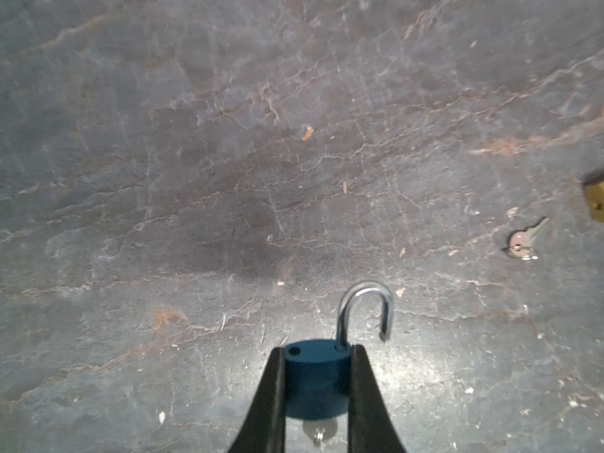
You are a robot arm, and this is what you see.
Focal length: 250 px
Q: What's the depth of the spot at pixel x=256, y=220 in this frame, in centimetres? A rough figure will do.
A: 16 cm.
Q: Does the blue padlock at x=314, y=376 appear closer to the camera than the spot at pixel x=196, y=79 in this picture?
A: Yes.
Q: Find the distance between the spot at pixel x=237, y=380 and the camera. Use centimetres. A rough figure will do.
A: 16 cm.
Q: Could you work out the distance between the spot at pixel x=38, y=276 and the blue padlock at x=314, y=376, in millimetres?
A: 184 mm.
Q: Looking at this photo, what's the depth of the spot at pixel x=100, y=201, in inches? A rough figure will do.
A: 6 in.
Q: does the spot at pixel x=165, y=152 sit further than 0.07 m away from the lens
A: Yes.
